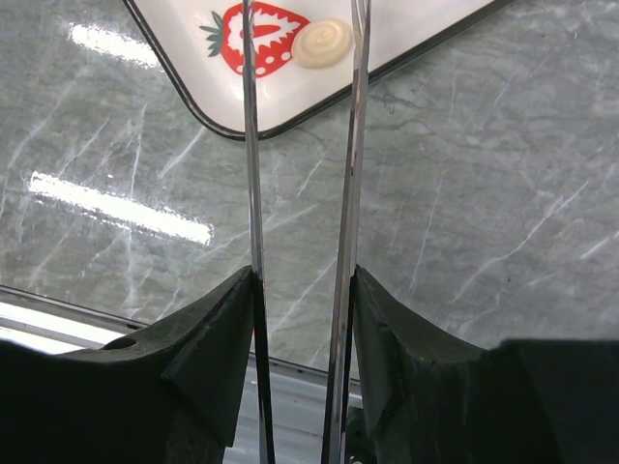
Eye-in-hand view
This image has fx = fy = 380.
Horizontally speaking, is the strawberry-printed tray at <194, 36> right of the tool tip? Yes or no? -> no
fingertips to the strawberry-printed tray at <194, 36>, forward component along the approach axis only? -> about 6.5 inches
